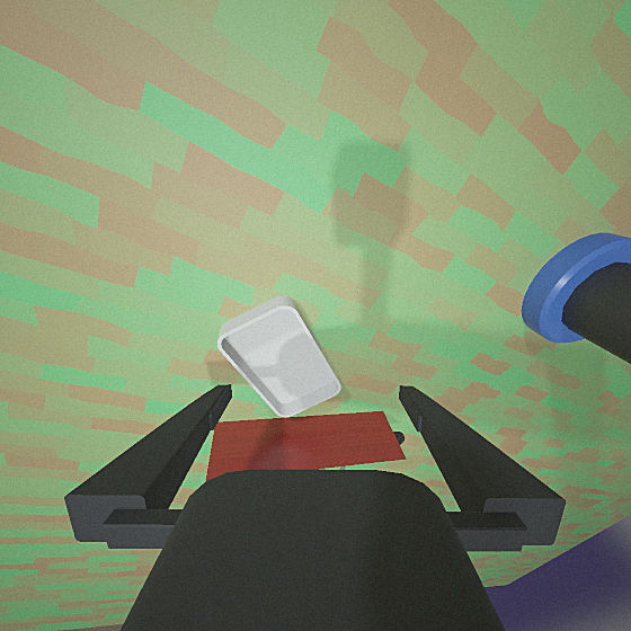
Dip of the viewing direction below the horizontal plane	58°
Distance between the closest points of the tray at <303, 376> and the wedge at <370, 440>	19 millimeters
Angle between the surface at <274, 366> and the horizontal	0°
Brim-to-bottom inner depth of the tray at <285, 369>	12 millimeters
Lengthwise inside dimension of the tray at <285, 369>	91 millimeters
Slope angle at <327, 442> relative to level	90°
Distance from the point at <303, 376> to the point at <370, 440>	83 millimeters
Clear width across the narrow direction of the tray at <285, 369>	53 millimeters
